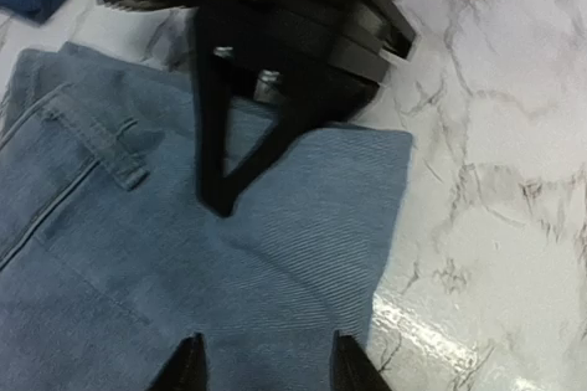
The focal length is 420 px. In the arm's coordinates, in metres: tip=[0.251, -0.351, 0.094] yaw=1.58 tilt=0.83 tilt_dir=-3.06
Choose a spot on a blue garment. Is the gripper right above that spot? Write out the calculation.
Blue garment: at (41, 301)
Going straight down, the gripper lands at: (283, 341)
Gap right in the picture ≈ -0.097 m
Gap up in the picture ≈ 0.010 m
Picture right, in the arm's axes = (cos(yaw), sin(yaw)) = (cos(1.58), sin(1.58)) = (-0.009, 1.000)
Picture up, in the arm's axes = (-sin(yaw), cos(yaw)) = (-1.000, -0.009)
Move = gap right × picture right + gap up × picture up = -0.097 × (-0.009, 1.000) + 0.010 × (-1.000, -0.009) = (-0.009, -0.097) m
Goal = tip + move = (0.251, -0.351) + (-0.009, -0.097) = (0.242, -0.448) m
Distance to move = √((-0.009)² + (-0.097)²) = 0.097 m
Lined up (within 0.02 m)? 0.097 ≥ 0.02, so no
